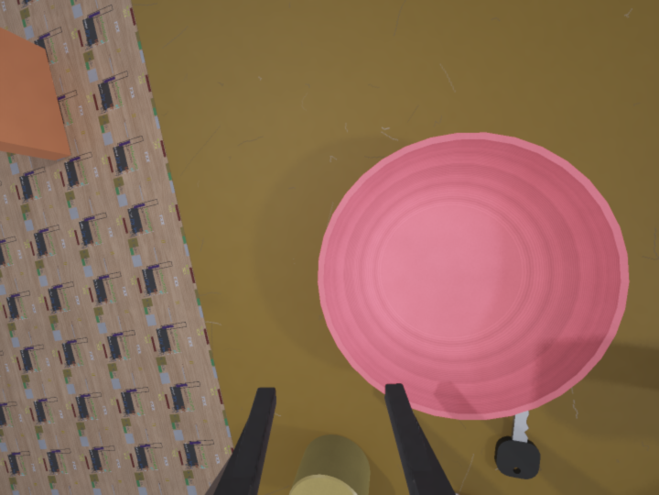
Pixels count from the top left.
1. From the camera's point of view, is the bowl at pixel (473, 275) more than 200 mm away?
No.
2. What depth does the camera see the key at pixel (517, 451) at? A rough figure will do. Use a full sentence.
The z-distance from the camera to the key at pixel (517, 451) is 172 mm.
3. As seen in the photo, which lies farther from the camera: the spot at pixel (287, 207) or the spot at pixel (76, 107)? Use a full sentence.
Between the spot at pixel (287, 207) and the spot at pixel (76, 107), the greater distance from the camera belongs to the spot at pixel (76, 107).
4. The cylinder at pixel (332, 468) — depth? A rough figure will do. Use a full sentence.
The camera is separated from the cylinder at pixel (332, 468) by 170 mm.
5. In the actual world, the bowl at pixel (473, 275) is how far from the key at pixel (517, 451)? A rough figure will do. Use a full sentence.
The 3D distance between the bowl at pixel (473, 275) and the key at pixel (517, 451) comes to 104 mm.
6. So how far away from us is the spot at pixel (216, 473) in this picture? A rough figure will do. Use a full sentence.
The depth of the spot at pixel (216, 473) is 1070 mm.
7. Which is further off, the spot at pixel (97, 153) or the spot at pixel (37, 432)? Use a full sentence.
In terms of distance to the camera, between the spot at pixel (97, 153) and the spot at pixel (37, 432) the larger belongs to the spot at pixel (37, 432).
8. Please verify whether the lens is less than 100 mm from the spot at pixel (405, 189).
No.
